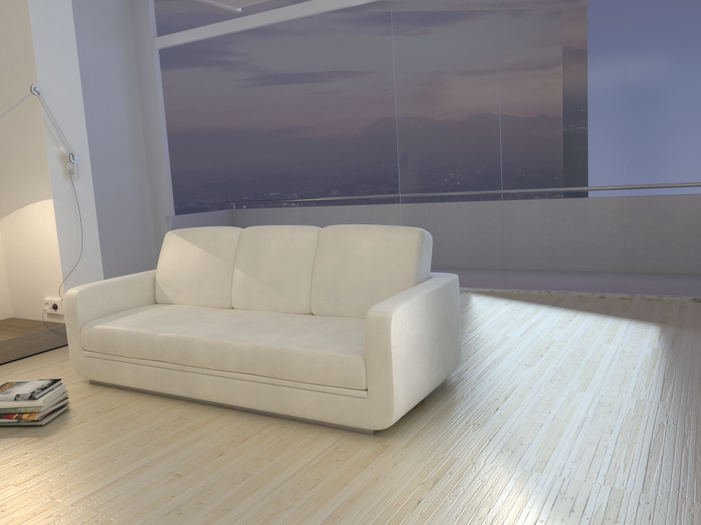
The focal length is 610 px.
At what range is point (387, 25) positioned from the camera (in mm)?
10914

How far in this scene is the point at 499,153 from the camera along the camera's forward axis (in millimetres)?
5331

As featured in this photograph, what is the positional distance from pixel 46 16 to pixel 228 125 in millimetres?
6369

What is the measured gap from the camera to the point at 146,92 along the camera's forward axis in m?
7.31

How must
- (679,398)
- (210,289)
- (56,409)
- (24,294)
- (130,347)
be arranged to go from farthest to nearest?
(24,294), (210,289), (130,347), (56,409), (679,398)

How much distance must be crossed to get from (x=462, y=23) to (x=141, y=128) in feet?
13.5

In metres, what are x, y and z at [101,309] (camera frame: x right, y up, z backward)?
(-1.50, -0.29, -3.67)

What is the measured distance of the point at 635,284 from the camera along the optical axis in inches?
194

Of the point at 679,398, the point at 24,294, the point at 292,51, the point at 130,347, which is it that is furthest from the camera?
the point at 292,51

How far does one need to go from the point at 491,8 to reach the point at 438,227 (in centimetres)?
195

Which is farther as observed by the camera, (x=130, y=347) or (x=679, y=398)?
(x=130, y=347)

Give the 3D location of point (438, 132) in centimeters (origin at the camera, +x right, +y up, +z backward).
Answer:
(81, 120, -558)

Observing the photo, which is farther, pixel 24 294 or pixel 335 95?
pixel 335 95

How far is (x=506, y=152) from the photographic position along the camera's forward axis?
17.4 feet

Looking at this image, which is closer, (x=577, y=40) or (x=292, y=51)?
(x=577, y=40)

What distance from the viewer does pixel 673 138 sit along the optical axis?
183 inches

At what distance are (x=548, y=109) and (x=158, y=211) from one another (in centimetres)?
474

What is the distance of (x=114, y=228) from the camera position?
7.12 m

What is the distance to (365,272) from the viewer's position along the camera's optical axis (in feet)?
10.5

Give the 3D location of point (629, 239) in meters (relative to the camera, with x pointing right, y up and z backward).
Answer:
(2.24, 0.19, -4.91)

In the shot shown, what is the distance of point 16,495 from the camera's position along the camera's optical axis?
2.30 m

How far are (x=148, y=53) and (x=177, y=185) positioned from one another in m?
3.68

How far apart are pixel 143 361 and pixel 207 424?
2.13ft
